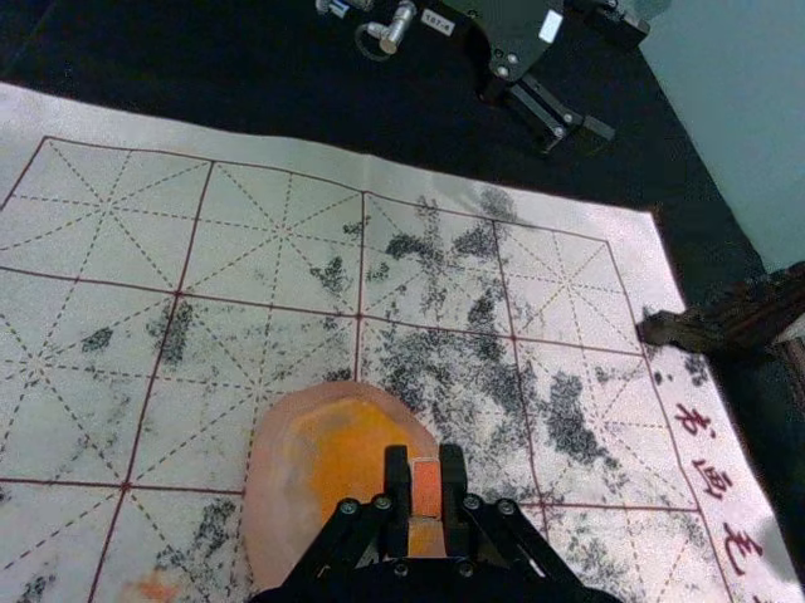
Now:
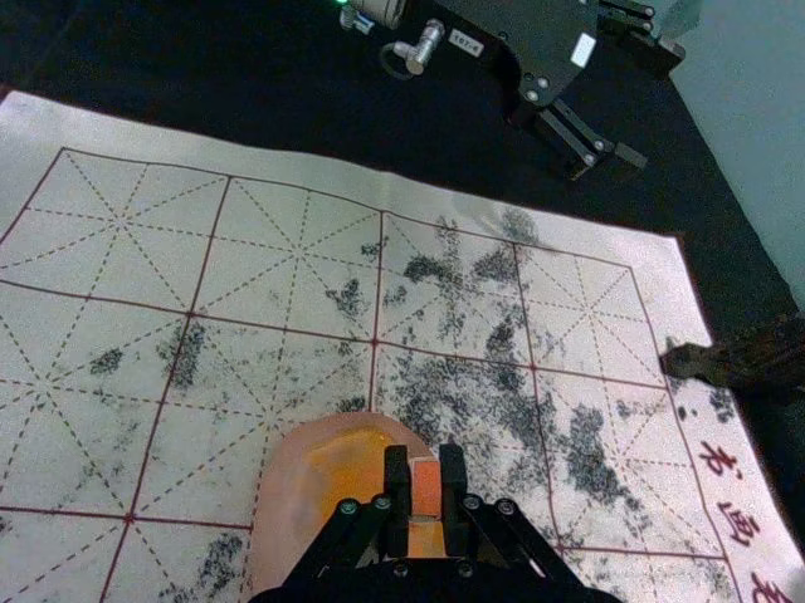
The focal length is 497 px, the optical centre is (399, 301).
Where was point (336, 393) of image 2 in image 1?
[322, 366]
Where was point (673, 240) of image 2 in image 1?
[648, 214]
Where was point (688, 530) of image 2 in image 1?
[664, 486]
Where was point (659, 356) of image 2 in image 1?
[636, 324]
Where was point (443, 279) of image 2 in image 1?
[424, 256]
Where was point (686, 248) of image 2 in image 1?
[660, 221]
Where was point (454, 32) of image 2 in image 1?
[426, 11]
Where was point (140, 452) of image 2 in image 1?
[133, 424]
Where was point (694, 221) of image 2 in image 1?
[667, 195]
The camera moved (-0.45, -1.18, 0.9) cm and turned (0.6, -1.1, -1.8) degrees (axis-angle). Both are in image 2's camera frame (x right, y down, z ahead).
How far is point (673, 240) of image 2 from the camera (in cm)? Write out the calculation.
Same point in image 1: (648, 214)
Lens distortion: small
Corrected for the turn = (648, 214) rotated by (-0.6, 1.1, 1.8) degrees = (662, 227)
Disparity in y = 227 - 240 = -13 px
Pixels from centre = 227 - 301 = -74 px
Depth = (focal length * move down - pixels from centre * move ahead) / disparity = (497 * (-1.18) - (-74) * 0.9) / (-13) = (-586.46 - (-66.6)) / (-13) = -519.86 / (-13) = 40.0 cm
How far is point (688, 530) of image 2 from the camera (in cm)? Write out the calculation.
Same point in image 1: (664, 486)
Lens distortion: small
Corrected for the turn = (664, 486) rotated by (-0.6, 1.1, 1.8) degrees = (671, 502)
Disparity in y = 502 - 530 = -28 px
Pixels from centre = 502 - 301 = 201 px
Depth = (focal length * move down - pixels from centre * move ahead) / disparity = (497 * (-1.18) - 201 * 0.9) / (-28) = (-586.46 - 180.9) / (-28) = -767.36 / (-28) = 27.4 cm
